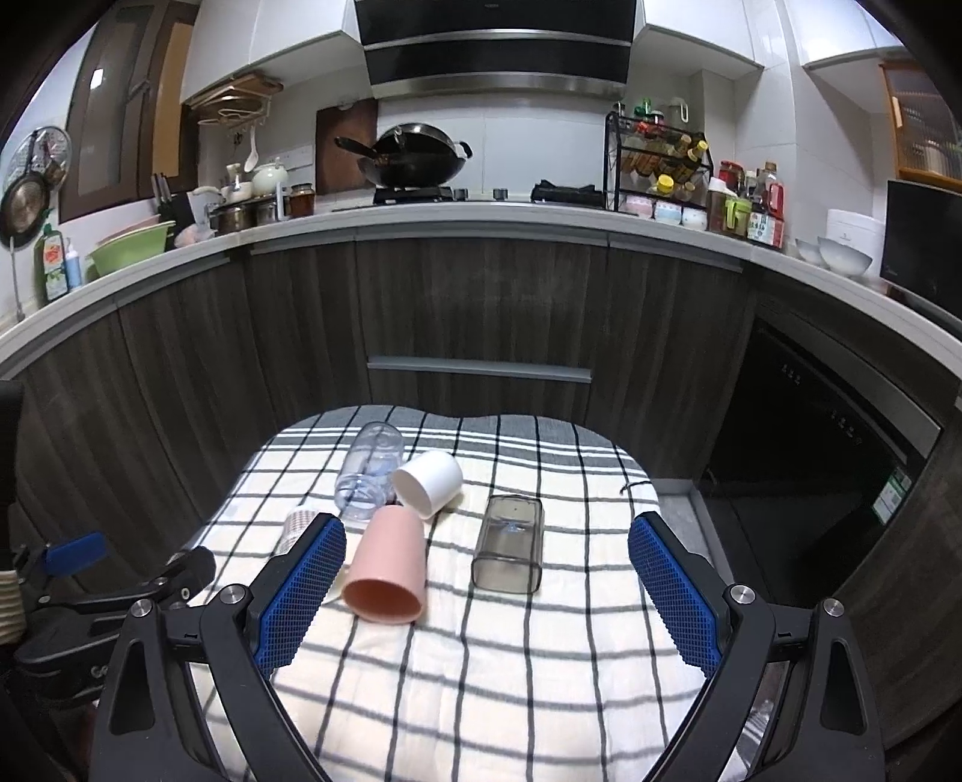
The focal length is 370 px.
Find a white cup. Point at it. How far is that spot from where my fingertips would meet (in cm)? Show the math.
Where the fingertips would meet: pixel (490, 516), depth ≈ 12.9 cm
White cup: pixel (428, 482), depth ≈ 40.2 cm
Forward = object depth - fingertip depth = 40.2 - 12.9 = 27.3 cm
Right of the fingertips ≈ -6.5 cm
Down from the fingertips ≈ 3.8 cm
Straight-line distance = √(forward² + right² + down²) = √(27.3² + (-6.5)² + 3.8²) = 28.3 cm
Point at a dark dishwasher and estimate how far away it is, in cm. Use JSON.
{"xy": [776, 520], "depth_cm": 59.5}
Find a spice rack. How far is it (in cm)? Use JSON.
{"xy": [623, 139], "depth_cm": 88.7}
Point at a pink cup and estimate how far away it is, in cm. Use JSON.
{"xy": [382, 590], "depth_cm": 31.4}
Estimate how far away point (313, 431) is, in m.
0.577
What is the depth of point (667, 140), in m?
0.835
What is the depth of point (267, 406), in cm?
105.5
